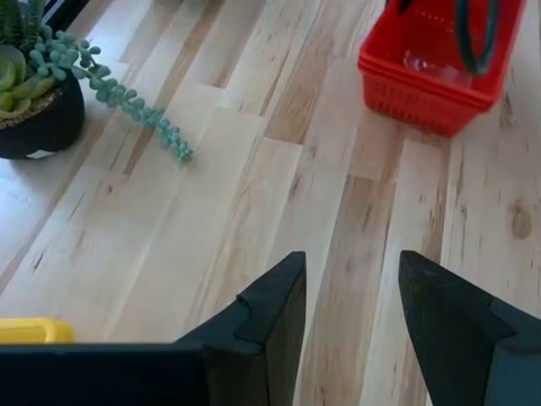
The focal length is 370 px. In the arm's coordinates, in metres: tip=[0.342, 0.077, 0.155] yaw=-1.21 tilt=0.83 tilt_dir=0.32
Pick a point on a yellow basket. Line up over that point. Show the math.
Yellow basket: pixel (3, 331)
Going straight down, the gripper lands at: (329, 343)
Error right in the image ≈ -0.172 m
Error up in the image ≈ -0.005 m, ignoring height (the point only appears above the landing spot because of the viewpoint)
Image right, in the arm's axes = (cos(yaw), sin(yaw)) = (cos(-1.21), sin(-1.21)) = (0.353, -0.936)
Image up, in the arm's axes = (-sin(yaw), cos(yaw)) = (0.936, 0.353)
Move = error right × image right + error up × image up = -0.172 × (0.353, -0.936) + (-0.005) × (0.936, 0.353) = (-0.065, 0.159) m
Target = tip + move = (0.342, 0.077) + (-0.065, 0.159) = (0.277, 0.236) m
Distance to move = √((-0.065)² + 0.159²) = 0.172 m
Lined up before the move (within 0.02 m)? 0.172 ≥ 0.02, so no
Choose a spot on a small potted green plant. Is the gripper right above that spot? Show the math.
Small potted green plant: pixel (26, 62)
Going straight down, the gripper lands at: (329, 343)
Error right in the image ≈ -0.226 m
Error up in the image ≈ 0.182 m
Image right, in the arm's axes = (cos(yaw), sin(yaw)) = (cos(-1.21), sin(-1.21)) = (0.353, -0.936)
Image up, in the arm's axes = (-sin(yaw), cos(yaw)) = (0.936, 0.353)
Move = error right × image right + error up × image up = -0.226 × (0.353, -0.936) + 0.182 × (0.936, 0.353) = (0.091, 0.276) m
Target = tip + move = (0.342, 0.077) + (0.091, 0.276) = (0.433, 0.353) m
Distance to move = √(0.091² + 0.276²) = 0.291 m
Lined up (within 0.02 m)? 0.291 ≥ 0.02, so no
